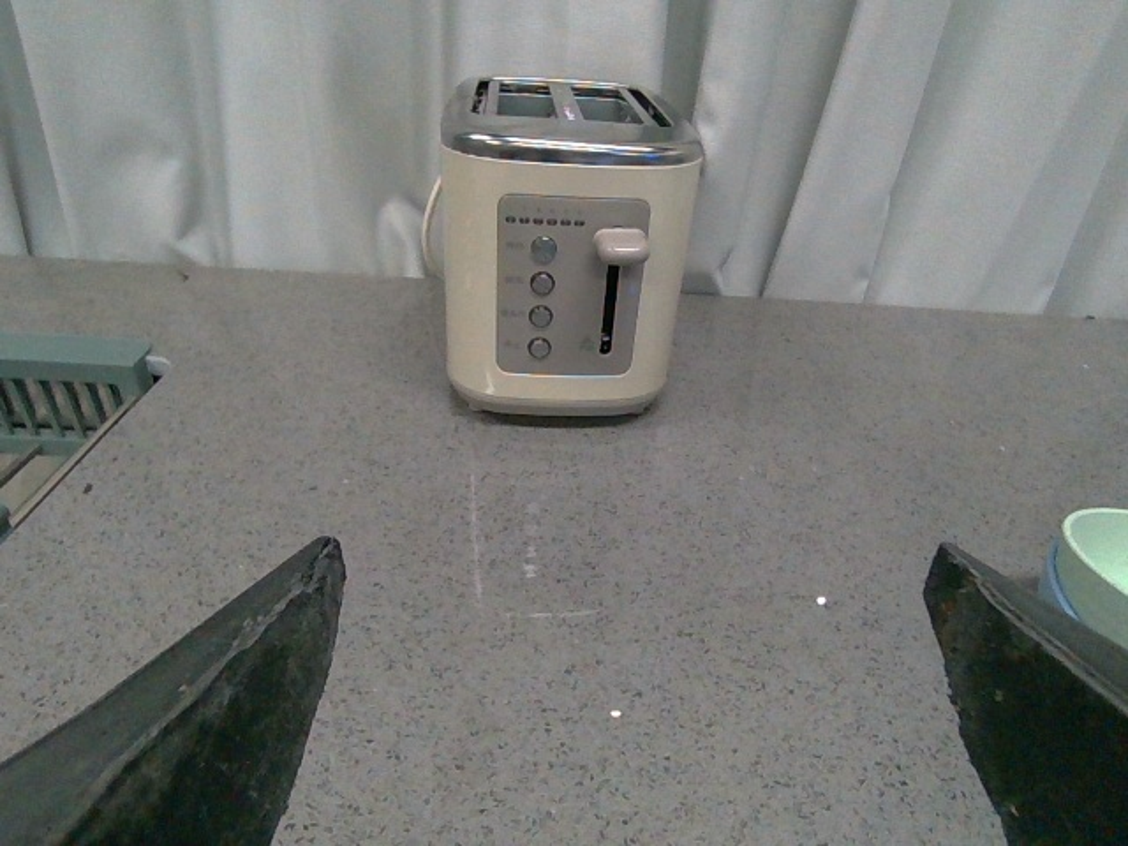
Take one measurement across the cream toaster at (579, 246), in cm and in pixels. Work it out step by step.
Physical size ≈ 14.5 cm
Edges: (445, 246), (686, 246)
Apparent size = 686 − 445 = 241 px
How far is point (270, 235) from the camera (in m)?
0.676
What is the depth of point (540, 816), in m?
0.261
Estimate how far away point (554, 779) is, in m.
0.273
